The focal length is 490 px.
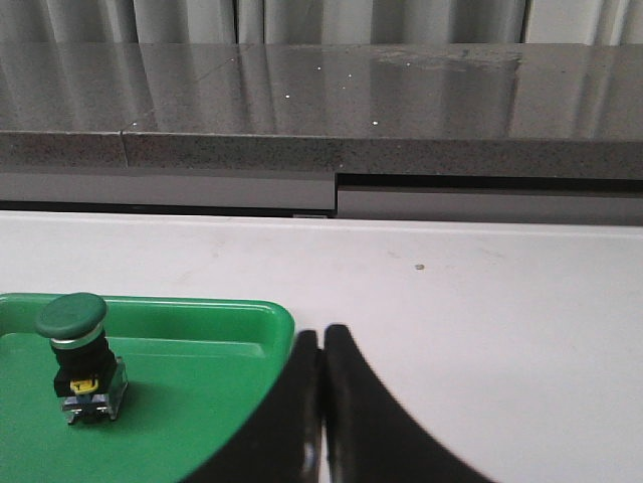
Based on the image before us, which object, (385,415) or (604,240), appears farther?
(604,240)

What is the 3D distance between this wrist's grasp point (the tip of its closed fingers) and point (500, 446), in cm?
23.1

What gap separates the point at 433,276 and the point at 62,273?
0.345 meters

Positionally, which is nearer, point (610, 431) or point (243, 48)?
point (610, 431)

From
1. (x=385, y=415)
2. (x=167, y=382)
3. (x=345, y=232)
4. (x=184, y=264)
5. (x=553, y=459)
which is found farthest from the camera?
(x=345, y=232)

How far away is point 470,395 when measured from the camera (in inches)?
13.07

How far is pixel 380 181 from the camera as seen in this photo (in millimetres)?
547

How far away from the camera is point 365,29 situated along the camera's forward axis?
38.64 inches

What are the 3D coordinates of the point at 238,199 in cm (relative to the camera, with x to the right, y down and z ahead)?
(-9.1, -3.4, 56.4)

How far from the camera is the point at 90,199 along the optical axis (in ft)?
1.890

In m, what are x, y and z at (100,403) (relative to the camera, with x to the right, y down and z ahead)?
(-0.131, 0.104, 0.300)

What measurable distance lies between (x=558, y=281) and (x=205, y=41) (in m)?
0.830

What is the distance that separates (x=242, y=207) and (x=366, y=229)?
0.482ft

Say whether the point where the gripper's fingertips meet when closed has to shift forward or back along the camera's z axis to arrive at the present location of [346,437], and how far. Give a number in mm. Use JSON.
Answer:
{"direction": "back", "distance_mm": 45}

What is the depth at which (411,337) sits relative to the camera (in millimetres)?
383

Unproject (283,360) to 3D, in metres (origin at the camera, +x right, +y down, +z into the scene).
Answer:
(-0.023, 0.085, 0.324)

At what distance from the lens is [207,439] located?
302 mm

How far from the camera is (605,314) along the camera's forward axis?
40.6 centimetres

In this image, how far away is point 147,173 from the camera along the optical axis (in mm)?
551

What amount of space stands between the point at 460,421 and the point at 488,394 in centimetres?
3.2

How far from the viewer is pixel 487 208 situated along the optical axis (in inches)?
21.34

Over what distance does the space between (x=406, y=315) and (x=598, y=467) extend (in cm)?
16.3

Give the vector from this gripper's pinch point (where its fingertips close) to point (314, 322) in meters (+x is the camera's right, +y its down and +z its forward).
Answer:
(-0.006, 0.043, 0.283)

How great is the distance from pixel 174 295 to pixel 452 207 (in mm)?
307

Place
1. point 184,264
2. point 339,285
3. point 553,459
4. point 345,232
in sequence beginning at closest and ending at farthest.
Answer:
point 553,459 < point 339,285 < point 184,264 < point 345,232

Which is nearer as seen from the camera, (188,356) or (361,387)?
(361,387)

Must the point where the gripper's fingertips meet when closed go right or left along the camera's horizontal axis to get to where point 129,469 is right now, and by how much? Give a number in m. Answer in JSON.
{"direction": "left", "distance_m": 0.111}
